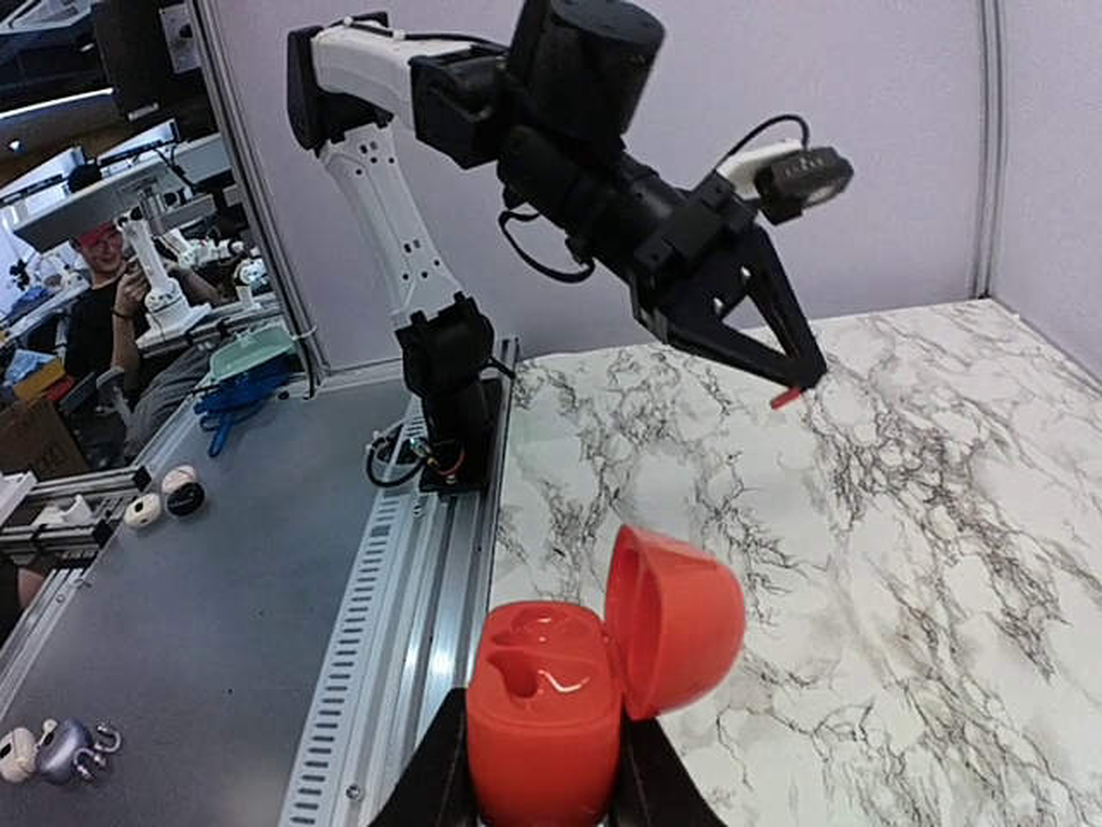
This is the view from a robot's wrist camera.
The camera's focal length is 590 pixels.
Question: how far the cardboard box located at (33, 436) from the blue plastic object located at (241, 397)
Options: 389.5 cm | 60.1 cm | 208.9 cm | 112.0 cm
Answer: 208.9 cm

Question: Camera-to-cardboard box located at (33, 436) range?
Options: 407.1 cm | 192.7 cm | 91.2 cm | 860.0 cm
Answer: 192.7 cm

